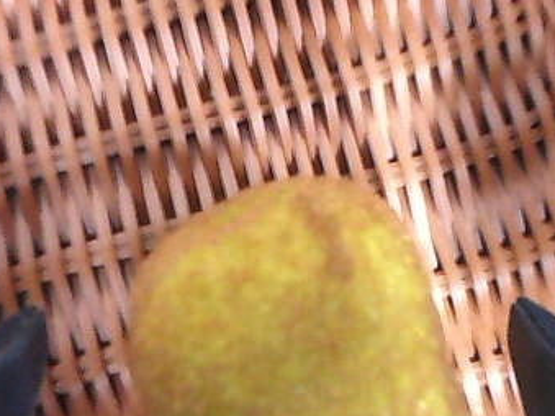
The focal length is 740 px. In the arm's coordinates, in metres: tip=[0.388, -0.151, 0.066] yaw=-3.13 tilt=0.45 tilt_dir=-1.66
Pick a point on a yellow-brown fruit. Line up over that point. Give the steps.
Yellow-brown fruit: at (302, 392)
Where the gripper would land: (286, 323)
Gap right in the picture ≈ 0.001 m
Gap up in the picture ≈ -0.008 m
Picture right, in the arm's axes = (cos(yaw), sin(yaw)) = (cos(-3.13), sin(-3.13)) = (-1.000, -0.012)
Picture up, in the arm's axes = (-sin(yaw), cos(yaw)) = (0.012, -1.000)
Move = gap right × picture right + gap up × picture up = 0.001 × (-1.000, -0.012) + (-0.008) × (0.012, -1.000) = (-0.001, 0.008) m
Target = tip + move = (0.388, -0.151) + (-0.001, 0.008) = (0.387, -0.143) m
Length of the move = √((-0.001)² + 0.008²) = 0.008 m
Lined up already (within 0.02 m)? 0.008 < 0.02, so yes
